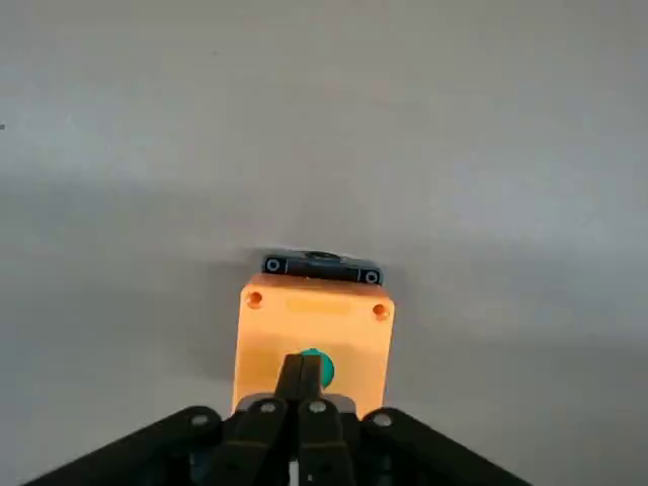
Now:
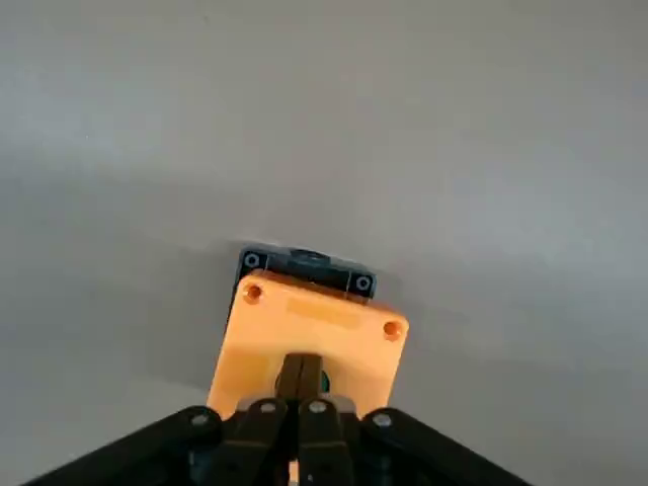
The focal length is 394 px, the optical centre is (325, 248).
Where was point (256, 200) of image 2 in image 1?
[268, 210]
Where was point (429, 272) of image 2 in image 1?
[430, 262]
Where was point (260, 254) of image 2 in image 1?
[280, 259]
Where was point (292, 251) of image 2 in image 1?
[306, 254]
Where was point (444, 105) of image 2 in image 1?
[432, 108]
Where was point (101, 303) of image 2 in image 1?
[137, 313]
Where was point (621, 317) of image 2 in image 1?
[610, 289]
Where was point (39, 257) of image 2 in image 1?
[79, 276]
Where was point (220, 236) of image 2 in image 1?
[238, 244]
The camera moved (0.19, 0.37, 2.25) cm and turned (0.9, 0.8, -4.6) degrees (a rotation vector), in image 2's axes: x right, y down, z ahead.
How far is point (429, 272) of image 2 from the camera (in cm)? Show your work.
Match in image 1: (430, 262)
Lens distortion: small
With the camera's turn undone = (430, 262) rotated by (-0.9, -0.8, 4.6) degrees = (423, 276)
Shift in x = 423 − 429 = -6 px, too small to triangulate
Depth by eye ≈ 23.0 cm
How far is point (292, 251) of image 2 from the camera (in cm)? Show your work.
Match in image 1: (306, 254)
Lens distortion: small
With the camera's turn undone = (306, 254) rotated by (-0.9, -0.8, 4.6) degrees = (300, 258)
Shift in x = 300 − 292 = 8 px, too small to triangulate
Depth by eye ≈ 21.8 cm
